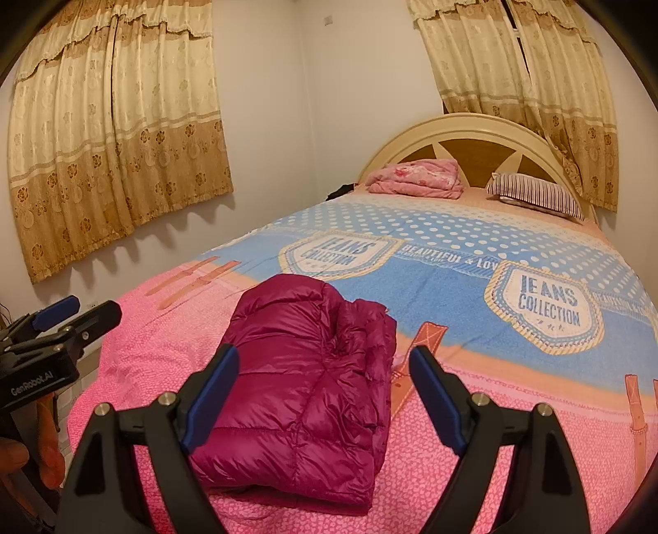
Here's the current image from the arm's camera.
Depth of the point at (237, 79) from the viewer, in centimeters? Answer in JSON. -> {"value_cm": 135.1}
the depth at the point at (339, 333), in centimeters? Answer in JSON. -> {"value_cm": 28.9}
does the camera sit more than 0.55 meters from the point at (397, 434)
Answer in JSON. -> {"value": false}
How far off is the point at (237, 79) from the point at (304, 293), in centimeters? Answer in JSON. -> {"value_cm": 191.4}
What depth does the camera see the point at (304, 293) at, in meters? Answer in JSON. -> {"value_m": 0.335}
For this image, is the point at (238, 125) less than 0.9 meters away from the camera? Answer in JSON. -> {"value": false}
